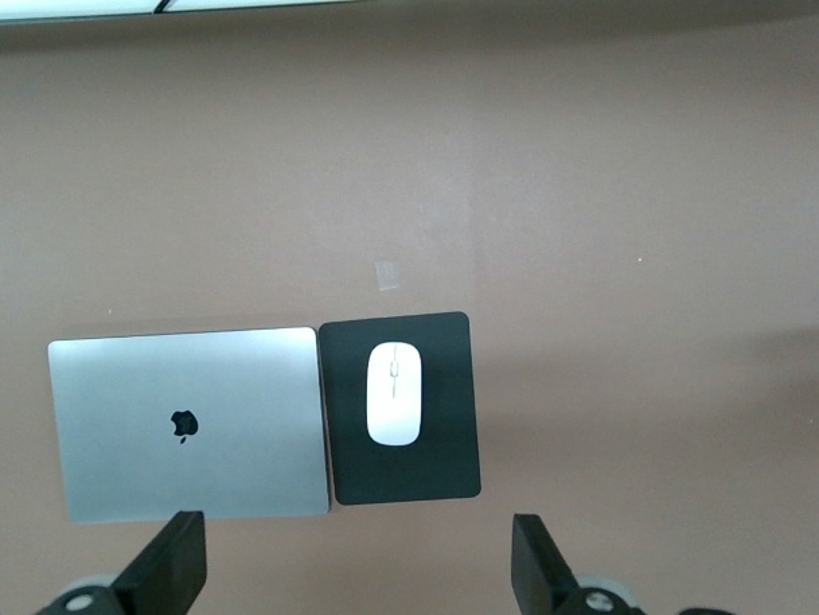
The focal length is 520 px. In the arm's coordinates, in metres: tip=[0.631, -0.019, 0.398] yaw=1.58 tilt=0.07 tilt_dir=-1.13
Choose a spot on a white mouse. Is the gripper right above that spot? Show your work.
White mouse: pixel (396, 362)
Where the gripper would land: (407, 342)
Gap right in the image ≈ -0.013 m
Gap up in the image ≈ -0.022 m
Image right, in the arm's axes = (cos(yaw), sin(yaw)) = (cos(1.58), sin(1.58)) = (-0.009, 1.000)
Image up, in the arm's axes = (-sin(yaw), cos(yaw)) = (-1.000, -0.009)
Move = gap right × image right + gap up × image up = -0.013 × (-0.009, 1.000) + (-0.022) × (-1.000, -0.009) = (0.022, -0.013) m
Goal = tip + move = (0.631, -0.019) + (0.022, -0.013) = (0.653, -0.032) m
Distance to move = √(0.022² + (-0.013)²) = 0.026 m
Lined up (within 0.02 m)? 0.026 ≥ 0.02, so no
